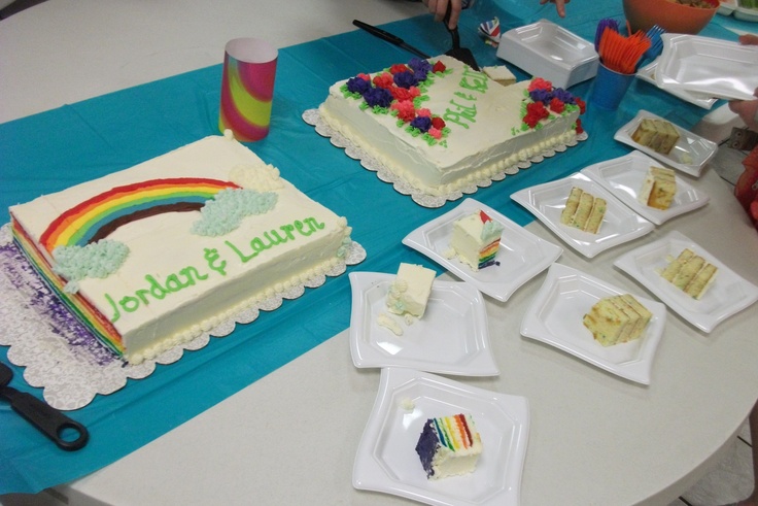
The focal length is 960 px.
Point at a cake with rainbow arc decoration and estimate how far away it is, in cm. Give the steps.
Location: (177, 243)
Endpoints: (32, 262), (344, 222)
Size in the image = √((344 - 32)² + (262 - 222)²) = 315 px
True size ≈ 36.5 cm
Depth = focal length × true size / size in the image = 960 × 36.5 / 315 = 111.2 cm
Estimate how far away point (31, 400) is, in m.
0.990
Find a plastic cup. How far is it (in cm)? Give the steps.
Location: (247, 88)
Endpoints: (243, 141), (251, 38)
Size in the image = √((251 - 243)² + (141 - 38)²) = 103 px
True size ≈ 14.2 cm
Depth = focal length × true size / size in the image = 960 × 14.2 / 103 = 132.3 cm
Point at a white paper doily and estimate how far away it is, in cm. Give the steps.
Location: (403, 183)
Endpoints: (304, 120), (586, 138)
Size in the image = √((586 - 304)² + (138 - 120)²) = 283 px
True size ≈ 40.4 cm
Depth = focal length × true size / size in the image = 960 × 40.4 / 283 = 137.0 cm
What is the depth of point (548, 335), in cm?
115.2
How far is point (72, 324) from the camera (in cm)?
106.4
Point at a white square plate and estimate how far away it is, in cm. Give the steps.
Location: (510, 253)
Endpoints: (411, 232), (547, 267)
Size in the image = √((547 - 411)² + (267 - 232)²) = 140 px
True size ≈ 18.3 cm
Depth = focal length × true size / size in the image = 960 × 18.3 / 140 = 125.5 cm
